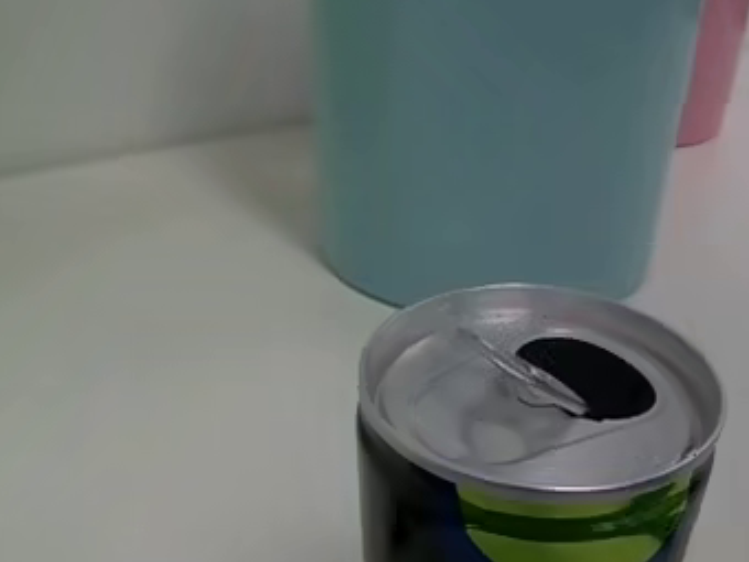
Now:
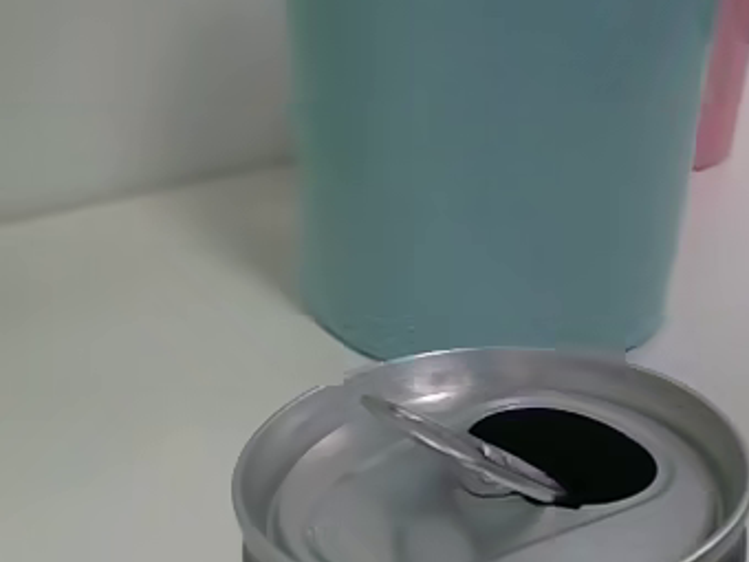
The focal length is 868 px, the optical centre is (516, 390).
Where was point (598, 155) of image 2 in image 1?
[590, 120]
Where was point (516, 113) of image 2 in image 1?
[517, 79]
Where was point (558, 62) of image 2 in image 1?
[556, 33]
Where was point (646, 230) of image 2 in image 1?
[633, 192]
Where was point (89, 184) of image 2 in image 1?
[114, 139]
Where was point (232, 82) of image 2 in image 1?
[251, 48]
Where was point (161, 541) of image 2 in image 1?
[191, 449]
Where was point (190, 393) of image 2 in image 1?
[213, 327]
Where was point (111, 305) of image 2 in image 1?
[138, 249]
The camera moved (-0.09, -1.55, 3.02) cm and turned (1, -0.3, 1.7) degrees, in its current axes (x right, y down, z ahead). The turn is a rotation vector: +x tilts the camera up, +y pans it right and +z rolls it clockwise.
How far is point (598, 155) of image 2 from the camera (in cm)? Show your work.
Match in image 1: (590, 120)
Lens distortion: small
Without the rotation = (590, 120) rotated by (-1, 0.3, -1.7) degrees = (586, 134)
Shift in y = 134 - 155 = -21 px
Pixels from centre = 134 - 390 = -256 px
Depth = (focal length * move down - pixels from centre * move ahead) / shift = (868 * (-1.55) - (-256) * 3.02) / (-21) = (-1345.4 - (-773.12)) / (-21) = -572.28 / (-21) = 27.3 cm
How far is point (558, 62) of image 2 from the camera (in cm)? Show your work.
Match in image 1: (556, 33)
Lens distortion: small
Without the rotation = (556, 33) rotated by (-1, 0.3, -1.7) degrees = (550, 49)
Shift in y = 49 - 62 = -13 px
Pixels from centre = 49 - 390 = -341 px
Depth = (focal length * move down - pixels from centre * move ahead) / shift = (868 * (-1.55) - (-341) * 3.02) / (-13) = (-1345.4 - (-1029.82)) / (-13) = -315.58 / (-13) = 24.3 cm
